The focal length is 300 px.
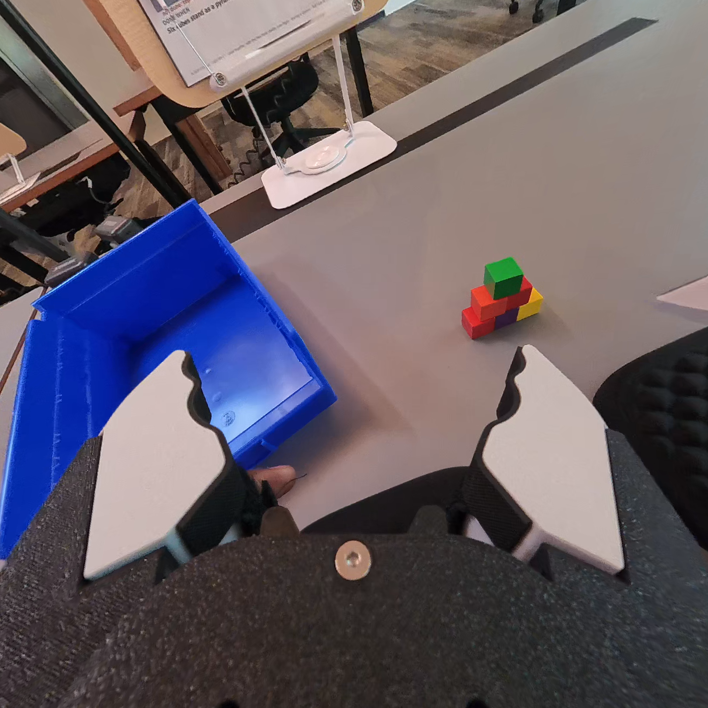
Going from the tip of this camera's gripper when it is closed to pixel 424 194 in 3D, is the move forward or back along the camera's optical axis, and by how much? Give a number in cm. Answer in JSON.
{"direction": "forward", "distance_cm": 25.1}

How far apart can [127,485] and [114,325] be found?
16.17 inches

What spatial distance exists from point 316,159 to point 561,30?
48.2 cm

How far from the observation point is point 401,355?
0.28 m

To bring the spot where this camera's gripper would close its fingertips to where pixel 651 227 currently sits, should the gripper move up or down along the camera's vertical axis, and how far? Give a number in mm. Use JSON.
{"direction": "up", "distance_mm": 106}

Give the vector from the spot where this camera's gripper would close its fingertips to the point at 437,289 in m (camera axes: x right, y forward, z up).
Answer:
(0.086, 0.161, 0.057)

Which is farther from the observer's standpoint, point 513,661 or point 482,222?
point 482,222

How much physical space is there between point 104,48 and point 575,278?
5.22 meters

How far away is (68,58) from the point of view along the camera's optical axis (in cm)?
316.0

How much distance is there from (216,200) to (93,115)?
104.1 centimetres

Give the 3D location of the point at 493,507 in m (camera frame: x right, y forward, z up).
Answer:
(0.031, 0.066, -0.034)

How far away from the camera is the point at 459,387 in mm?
246

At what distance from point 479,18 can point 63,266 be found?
12.533 ft

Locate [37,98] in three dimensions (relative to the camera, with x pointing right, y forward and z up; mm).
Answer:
(-1813, 1701, 1463)

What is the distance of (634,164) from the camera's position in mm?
314

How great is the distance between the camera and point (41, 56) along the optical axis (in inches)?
37.95

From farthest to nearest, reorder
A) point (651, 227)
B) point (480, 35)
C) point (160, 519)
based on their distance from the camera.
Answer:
1. point (480, 35)
2. point (651, 227)
3. point (160, 519)

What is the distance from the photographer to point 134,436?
3.07 inches

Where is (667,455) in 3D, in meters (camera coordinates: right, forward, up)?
(0.180, 0.170, -0.058)

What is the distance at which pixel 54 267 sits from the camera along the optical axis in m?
0.48

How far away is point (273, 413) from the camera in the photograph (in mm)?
223

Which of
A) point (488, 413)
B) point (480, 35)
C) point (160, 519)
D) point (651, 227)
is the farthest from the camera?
point (480, 35)

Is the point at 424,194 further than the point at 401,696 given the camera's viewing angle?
Yes

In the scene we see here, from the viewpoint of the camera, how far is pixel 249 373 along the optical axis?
12.56 inches

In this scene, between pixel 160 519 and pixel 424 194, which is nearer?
pixel 160 519

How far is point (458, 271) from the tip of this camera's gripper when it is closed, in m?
0.21

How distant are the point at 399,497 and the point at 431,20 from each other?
4458 mm
